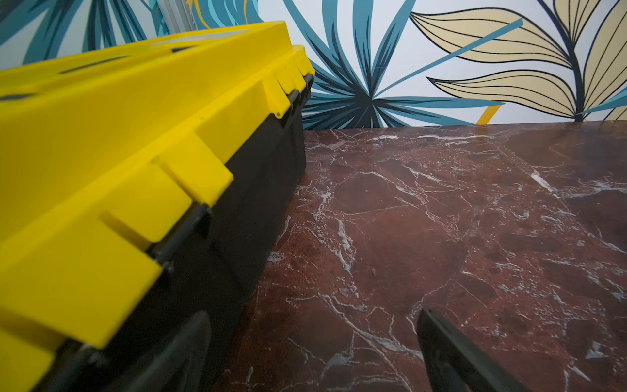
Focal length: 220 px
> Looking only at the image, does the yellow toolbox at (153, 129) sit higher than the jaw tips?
Yes.
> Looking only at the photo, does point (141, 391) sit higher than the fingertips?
No.
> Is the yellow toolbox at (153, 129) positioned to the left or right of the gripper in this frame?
Left.
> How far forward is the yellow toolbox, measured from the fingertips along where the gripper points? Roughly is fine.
About 3 centimetres.
